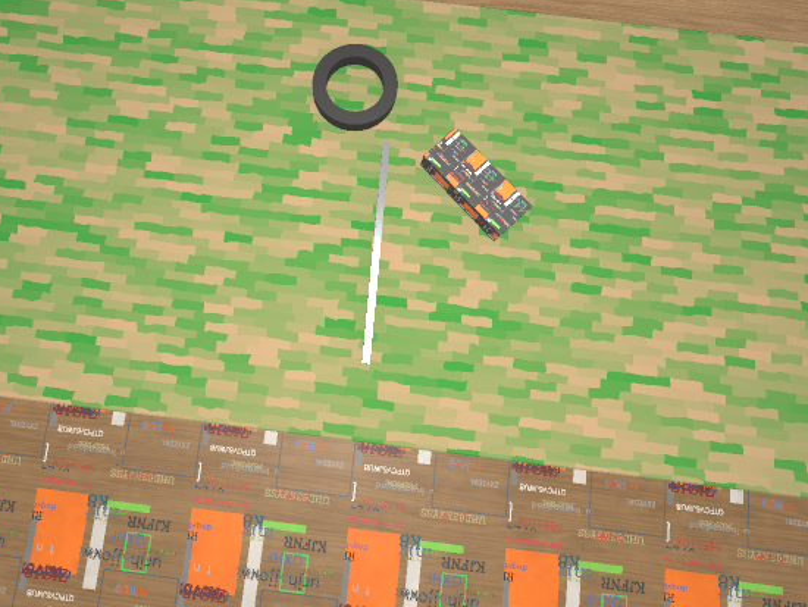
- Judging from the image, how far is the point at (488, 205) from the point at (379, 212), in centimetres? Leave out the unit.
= 13.5
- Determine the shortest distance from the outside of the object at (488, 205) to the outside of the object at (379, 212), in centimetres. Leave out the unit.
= 4.2
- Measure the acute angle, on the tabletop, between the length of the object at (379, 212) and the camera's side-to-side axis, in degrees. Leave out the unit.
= 85
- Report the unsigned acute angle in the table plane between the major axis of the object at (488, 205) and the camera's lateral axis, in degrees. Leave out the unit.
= 47
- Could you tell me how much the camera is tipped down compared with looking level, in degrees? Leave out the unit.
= 82
